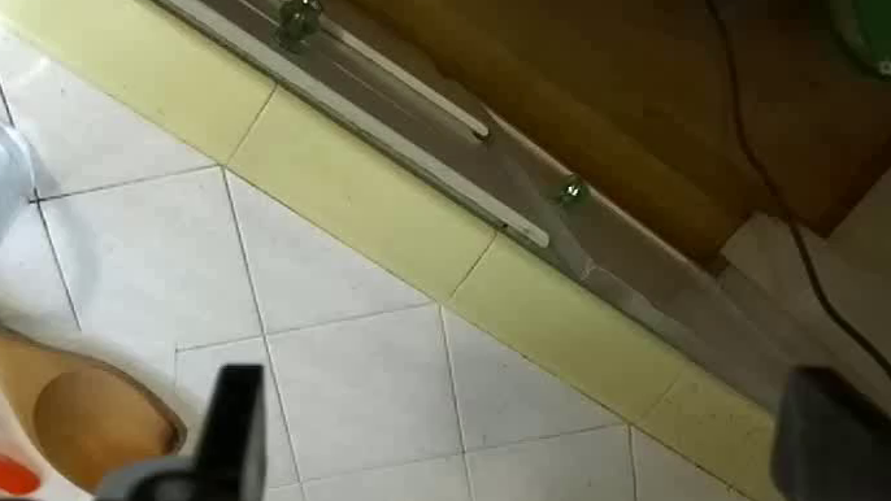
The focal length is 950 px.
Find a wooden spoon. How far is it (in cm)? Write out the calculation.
Location: (98, 421)
Edges: (25, 434), (87, 357)
Size in the image = √((87 - 25)² + (434 - 357)²) = 99 px
True size ≈ 5.7 cm
Distance from the camera = focal length · true size / size in the image = 950 · 5.7 / 99 = 54.7 cm
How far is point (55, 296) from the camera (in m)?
0.569
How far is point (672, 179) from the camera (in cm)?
150.8
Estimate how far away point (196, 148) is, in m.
0.536
